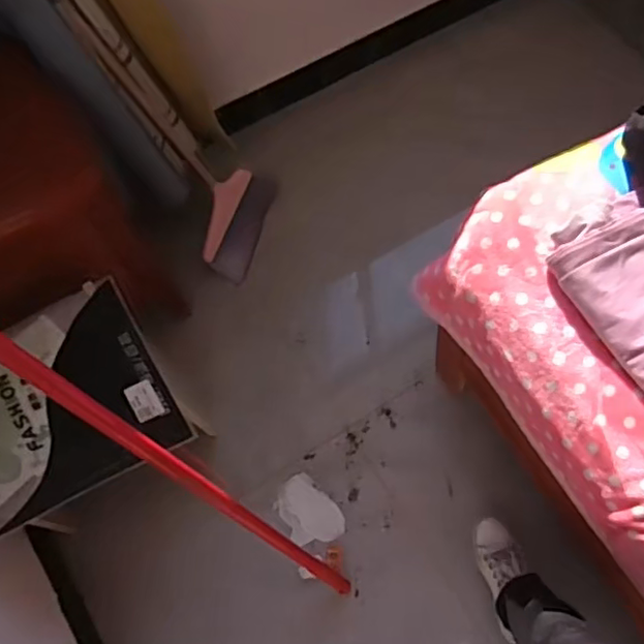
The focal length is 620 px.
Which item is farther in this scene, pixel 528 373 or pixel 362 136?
pixel 362 136

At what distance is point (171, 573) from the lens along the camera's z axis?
1.251 meters

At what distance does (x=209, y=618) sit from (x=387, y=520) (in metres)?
0.380

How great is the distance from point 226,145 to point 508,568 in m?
1.079

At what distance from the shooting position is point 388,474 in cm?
124.4

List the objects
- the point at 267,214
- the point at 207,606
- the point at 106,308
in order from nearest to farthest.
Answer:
the point at 106,308
the point at 207,606
the point at 267,214

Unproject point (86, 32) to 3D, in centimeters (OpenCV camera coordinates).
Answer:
(-36.8, -46.6, 113.7)

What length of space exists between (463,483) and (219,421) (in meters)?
0.526

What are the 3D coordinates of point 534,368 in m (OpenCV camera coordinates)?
(0.303, 0.067, 0.832)

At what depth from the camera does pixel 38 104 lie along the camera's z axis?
1.177 meters

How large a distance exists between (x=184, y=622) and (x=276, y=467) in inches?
13.06

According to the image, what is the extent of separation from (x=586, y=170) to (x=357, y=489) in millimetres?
740

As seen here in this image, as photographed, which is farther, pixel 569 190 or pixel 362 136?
pixel 362 136

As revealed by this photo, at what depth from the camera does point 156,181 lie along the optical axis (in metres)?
1.348

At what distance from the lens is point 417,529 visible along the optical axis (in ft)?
3.891

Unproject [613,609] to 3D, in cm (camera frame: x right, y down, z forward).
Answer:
(55.0, 54.5, 105.7)

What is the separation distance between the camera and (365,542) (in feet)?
3.916

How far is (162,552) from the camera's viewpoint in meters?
1.271

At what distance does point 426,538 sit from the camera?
3.861ft

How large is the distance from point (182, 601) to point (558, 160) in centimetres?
105.2

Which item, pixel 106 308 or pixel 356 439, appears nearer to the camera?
pixel 106 308

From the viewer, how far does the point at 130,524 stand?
130.2 centimetres

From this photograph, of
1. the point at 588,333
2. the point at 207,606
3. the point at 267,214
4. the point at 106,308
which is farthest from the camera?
the point at 267,214
